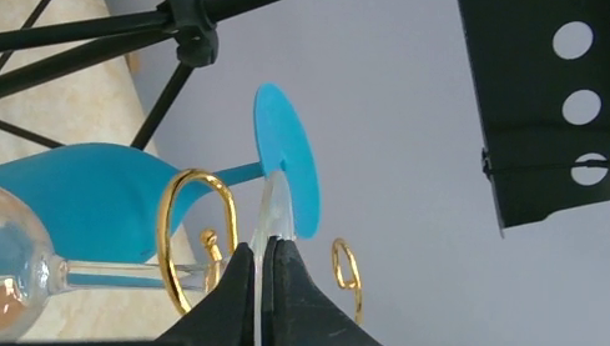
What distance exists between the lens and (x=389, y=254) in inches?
34.67

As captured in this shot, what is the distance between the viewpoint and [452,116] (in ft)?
2.651

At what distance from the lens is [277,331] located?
0.085 m

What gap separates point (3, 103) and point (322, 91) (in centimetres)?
45.3

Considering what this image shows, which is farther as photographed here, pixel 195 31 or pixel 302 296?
pixel 195 31

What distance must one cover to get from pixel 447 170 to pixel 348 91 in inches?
7.48

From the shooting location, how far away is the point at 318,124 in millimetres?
849

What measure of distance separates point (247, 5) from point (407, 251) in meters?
0.578

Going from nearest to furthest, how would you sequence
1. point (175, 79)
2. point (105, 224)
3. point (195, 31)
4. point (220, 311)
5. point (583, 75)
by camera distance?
point (220, 311) < point (105, 224) < point (583, 75) < point (195, 31) < point (175, 79)

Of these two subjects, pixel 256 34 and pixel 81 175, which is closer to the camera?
pixel 81 175

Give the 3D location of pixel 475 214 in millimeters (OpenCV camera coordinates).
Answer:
(258, 63, 837)

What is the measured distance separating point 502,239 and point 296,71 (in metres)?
0.404

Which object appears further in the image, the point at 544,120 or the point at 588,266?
the point at 588,266

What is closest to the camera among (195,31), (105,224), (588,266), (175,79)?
(105,224)

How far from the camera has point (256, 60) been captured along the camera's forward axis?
84.2 cm

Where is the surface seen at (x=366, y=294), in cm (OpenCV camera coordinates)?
(10.0, 20.2, 90.7)

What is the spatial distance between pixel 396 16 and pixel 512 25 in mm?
470

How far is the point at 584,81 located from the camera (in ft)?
1.144

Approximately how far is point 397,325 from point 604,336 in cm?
30.9

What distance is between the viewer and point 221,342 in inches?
3.11

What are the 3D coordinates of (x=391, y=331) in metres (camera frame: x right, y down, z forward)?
(0.143, 0.267, 0.915)

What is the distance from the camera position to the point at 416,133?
32.44 inches

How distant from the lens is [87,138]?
667 mm
